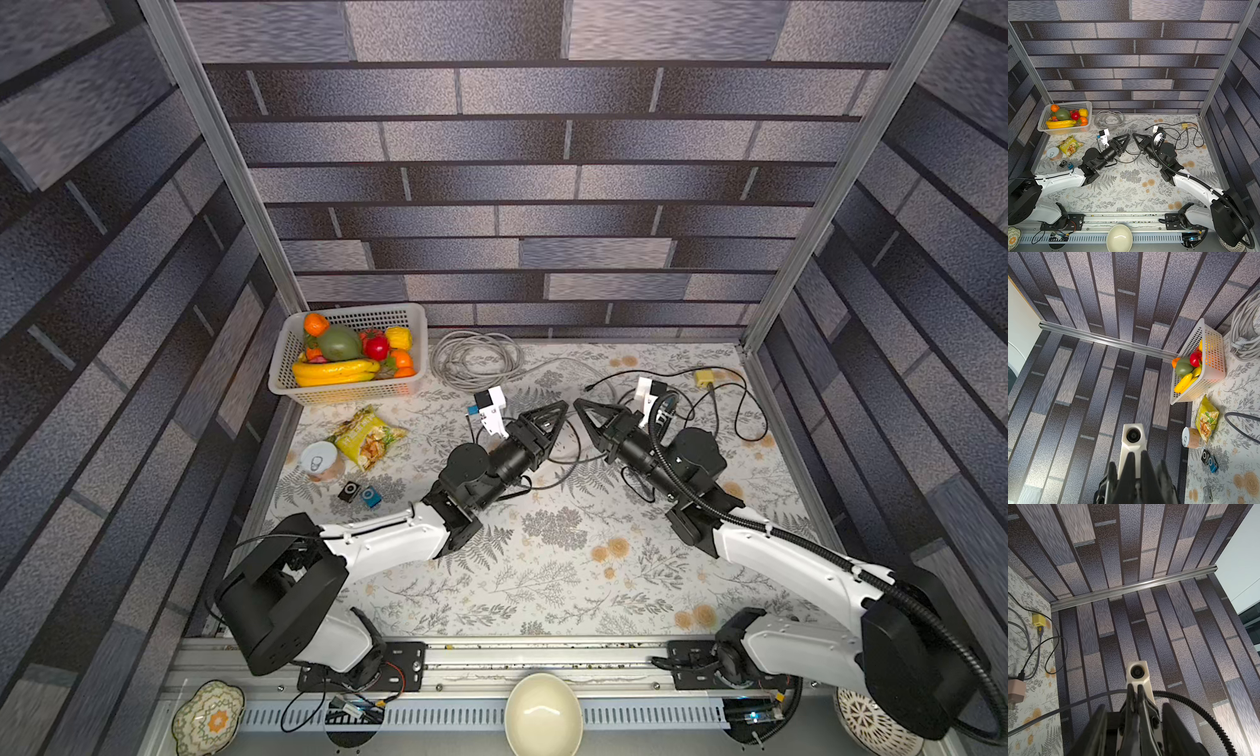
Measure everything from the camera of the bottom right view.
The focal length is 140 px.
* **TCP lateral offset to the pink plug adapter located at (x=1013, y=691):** 0.275 metres left
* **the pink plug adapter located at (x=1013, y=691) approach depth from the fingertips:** 0.169 metres
